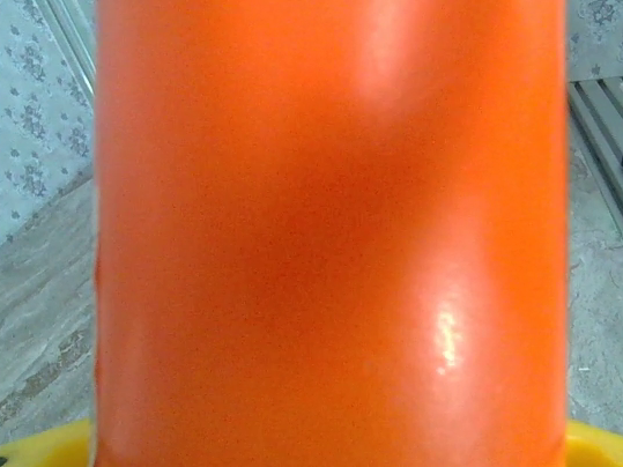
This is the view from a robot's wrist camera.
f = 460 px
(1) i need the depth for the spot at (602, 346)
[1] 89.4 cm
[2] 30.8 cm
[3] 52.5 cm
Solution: [2] 30.8 cm
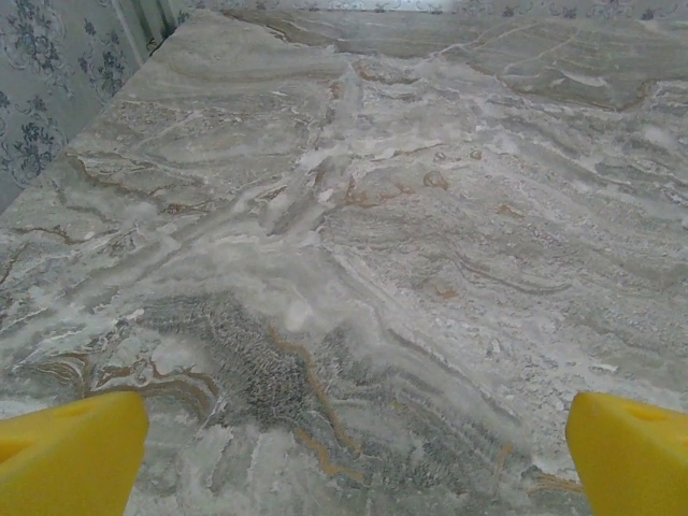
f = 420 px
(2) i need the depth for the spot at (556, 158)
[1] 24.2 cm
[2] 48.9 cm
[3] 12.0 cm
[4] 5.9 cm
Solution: [1] 24.2 cm
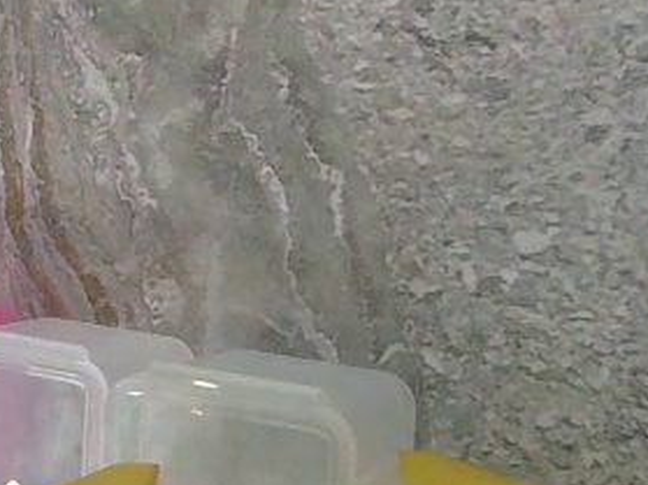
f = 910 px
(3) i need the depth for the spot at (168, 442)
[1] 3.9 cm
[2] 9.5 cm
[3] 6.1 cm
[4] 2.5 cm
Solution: [2] 9.5 cm
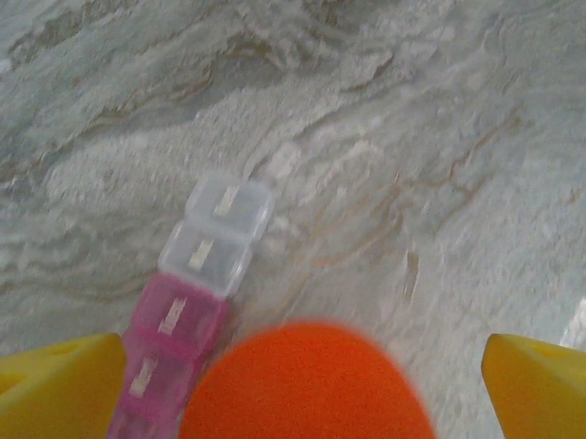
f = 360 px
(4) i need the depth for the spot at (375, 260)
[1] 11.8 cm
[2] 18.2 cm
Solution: [2] 18.2 cm
